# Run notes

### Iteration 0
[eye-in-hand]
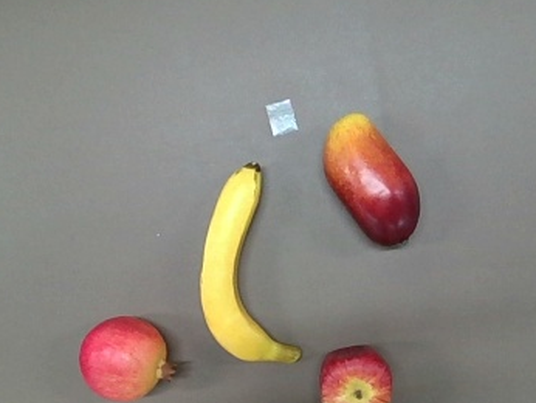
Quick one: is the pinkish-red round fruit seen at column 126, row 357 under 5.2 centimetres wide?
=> No.
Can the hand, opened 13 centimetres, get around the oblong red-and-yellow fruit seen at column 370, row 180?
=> Yes.
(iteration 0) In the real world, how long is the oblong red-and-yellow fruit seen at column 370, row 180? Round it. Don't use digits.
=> Eleven centimetres.

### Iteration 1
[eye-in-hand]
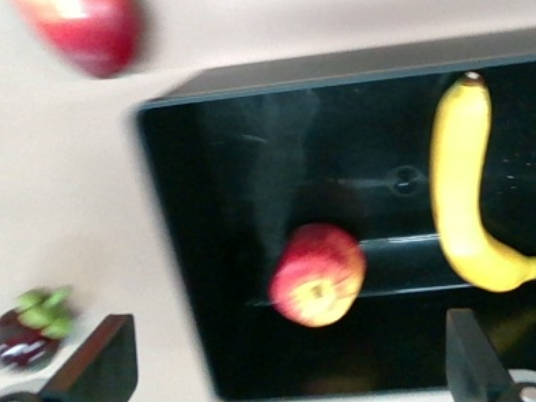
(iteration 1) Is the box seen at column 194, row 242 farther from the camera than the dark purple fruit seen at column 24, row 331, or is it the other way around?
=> The dark purple fruit.
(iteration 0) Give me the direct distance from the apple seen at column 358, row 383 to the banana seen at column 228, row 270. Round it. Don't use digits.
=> Fifteen centimetres.
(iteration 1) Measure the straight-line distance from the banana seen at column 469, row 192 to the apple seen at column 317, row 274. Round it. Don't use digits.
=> Thirteen centimetres.
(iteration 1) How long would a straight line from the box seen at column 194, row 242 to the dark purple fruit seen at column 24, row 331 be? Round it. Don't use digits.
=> Nineteen centimetres.
